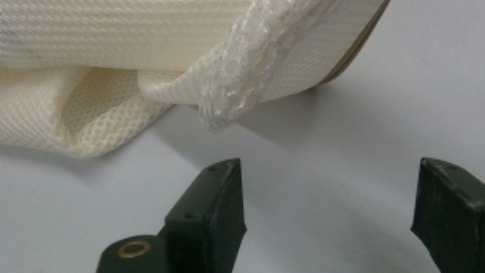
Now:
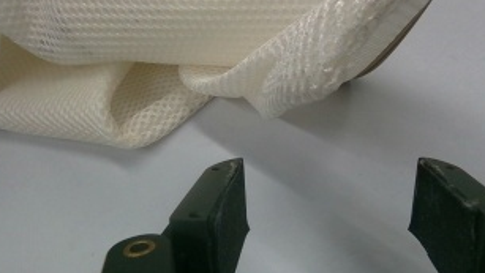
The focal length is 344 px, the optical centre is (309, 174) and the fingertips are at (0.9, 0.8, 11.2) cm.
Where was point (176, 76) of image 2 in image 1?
[132, 81]
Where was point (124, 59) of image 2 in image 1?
[74, 63]
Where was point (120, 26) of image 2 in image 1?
[66, 29]
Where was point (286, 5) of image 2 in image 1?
[241, 8]
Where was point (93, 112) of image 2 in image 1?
[42, 120]
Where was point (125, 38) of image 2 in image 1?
[72, 42]
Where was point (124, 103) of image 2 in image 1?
[77, 110]
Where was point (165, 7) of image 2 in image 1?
[110, 9]
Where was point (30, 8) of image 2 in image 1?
out of view
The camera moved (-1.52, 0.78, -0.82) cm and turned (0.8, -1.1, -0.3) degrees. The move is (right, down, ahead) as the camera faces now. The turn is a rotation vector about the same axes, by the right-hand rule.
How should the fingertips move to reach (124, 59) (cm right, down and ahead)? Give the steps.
In image 1: (74, 63)
Lens distortion: small
Corrected for the turn = (74, 63) rotated by (-0.8, 1.1, 0.3) degrees = (85, 68)
Shift in x = 85 - 124 = -39 px
Pixels from centre = 85 - 309 = -224 px
Depth = (focal length × move right - pixels from centre × move ahead) / shift = (344 × (-1.52) - (-224) × (-0.82)) / (-39) = (-522.88 - 183.68) / (-39) = -706.56 / (-39) = 18.1 cm
Right of the camera ≈ -9.9 cm
Down from the camera ≈ -6.1 cm
Offset = (right, down, depth) - fingertips = (-9.9, -6.1, 18.1) - (0.9, 0.8, 11.2) = (-10.8, -6.9, 6.9) cm
If I closed now, would that point be between the fingertips? no
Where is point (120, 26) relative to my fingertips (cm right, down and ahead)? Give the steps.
In image 1: (66, 29)
Lens distortion: small
Corrected for the turn = (66, 29) rotated by (-0.8, 1.1, 0.3) degrees = (78, 35)
Shift in x = 78 - 120 = -42 px
Pixels from centre = 78 - 309 = -231 px
Depth = (focal length × move right - pixels from centre × move ahead) / shift = (344 × (-1.52) - (-231) × (-0.82)) / (-42) = (-522.88 - 189.42) / (-42) = -712.3 / (-42) = 17.0 cm
Right of the camera = (x - centre x) × depth / focal length = (120 - 309) × 17.0 / 344 = -9.3 cm
Down from the camera = (y - centre y) × depth / focal length = (26 - 174) × 17.0 / 344 = -7.3 cm
Offset = (right, down, depth) - fingertips = (-9.3, -7.3, 17.0) - (0.9, 0.8, 11.2) = (-10.2, -8.1, 5.8) cm
If I closed now, would that point be between the fingertips? no
